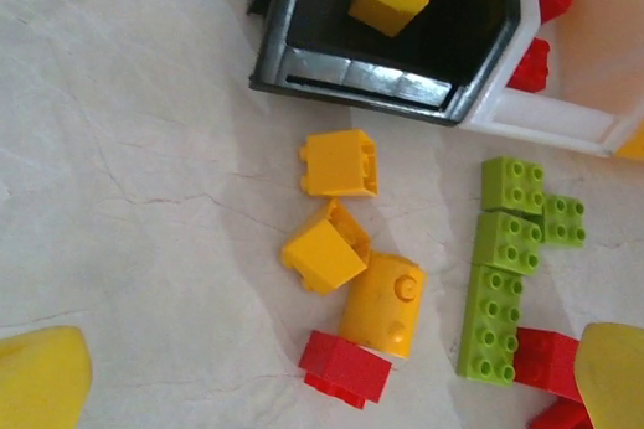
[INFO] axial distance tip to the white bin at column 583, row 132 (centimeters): 21.0
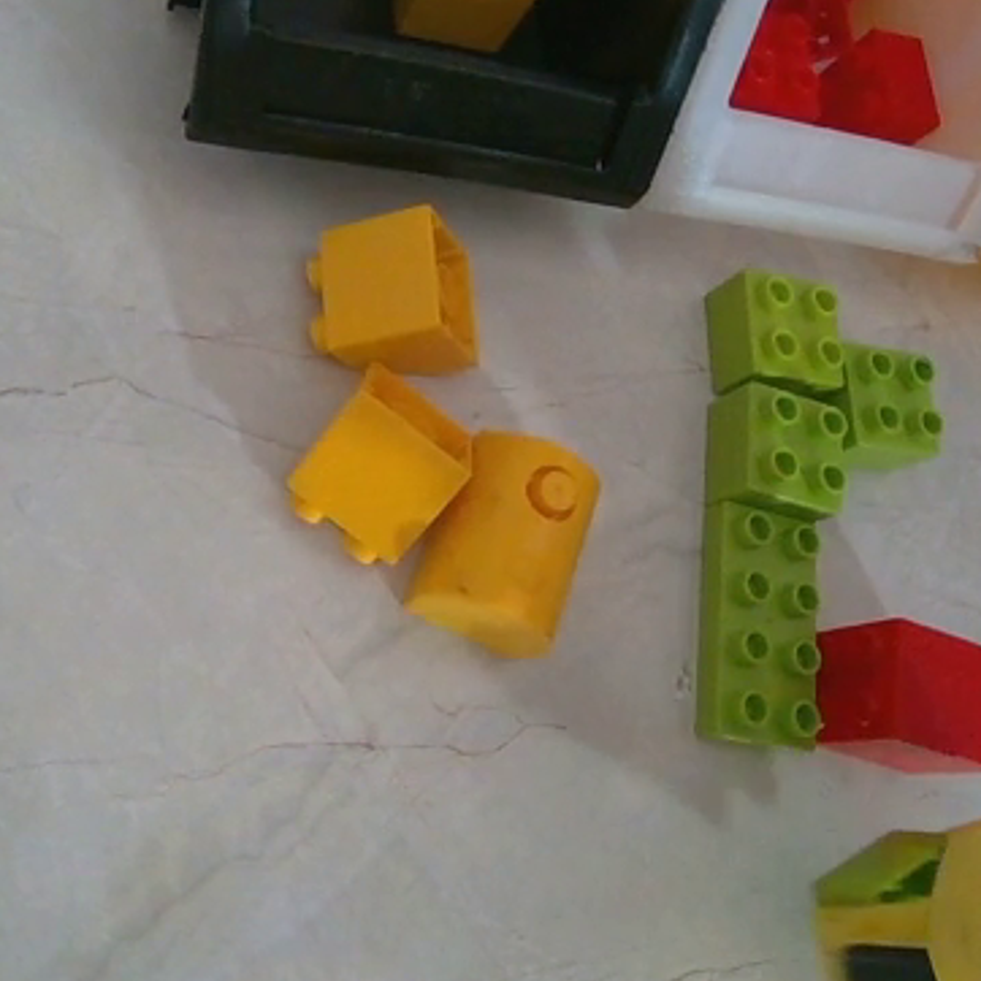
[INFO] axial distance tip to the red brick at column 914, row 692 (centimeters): 14.9
